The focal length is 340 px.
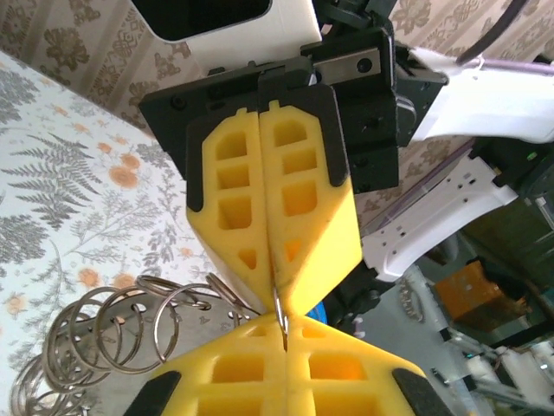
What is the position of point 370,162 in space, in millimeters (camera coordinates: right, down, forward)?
(41, -21, 153)

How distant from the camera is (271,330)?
8.0cm

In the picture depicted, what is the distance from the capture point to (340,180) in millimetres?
95

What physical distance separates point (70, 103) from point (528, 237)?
4116mm

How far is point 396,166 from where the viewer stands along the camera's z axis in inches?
6.06

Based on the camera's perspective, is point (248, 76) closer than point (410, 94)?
Yes

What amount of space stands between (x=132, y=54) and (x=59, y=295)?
1.405 feet

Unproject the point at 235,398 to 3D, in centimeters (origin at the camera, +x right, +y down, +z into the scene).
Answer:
(-0.8, 3.3, 5.8)

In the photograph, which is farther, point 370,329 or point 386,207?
point 386,207

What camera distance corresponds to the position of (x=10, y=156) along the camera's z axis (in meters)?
0.383

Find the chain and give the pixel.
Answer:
(130,325)

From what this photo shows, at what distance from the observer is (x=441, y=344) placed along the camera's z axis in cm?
82.3

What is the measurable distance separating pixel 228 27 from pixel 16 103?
0.459 m

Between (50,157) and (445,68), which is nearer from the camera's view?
(445,68)

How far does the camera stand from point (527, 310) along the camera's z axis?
3.170m

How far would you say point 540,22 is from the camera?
604 mm

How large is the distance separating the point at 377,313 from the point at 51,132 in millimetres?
664

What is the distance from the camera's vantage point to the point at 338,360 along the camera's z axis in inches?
2.81

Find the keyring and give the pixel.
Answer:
[280,310]
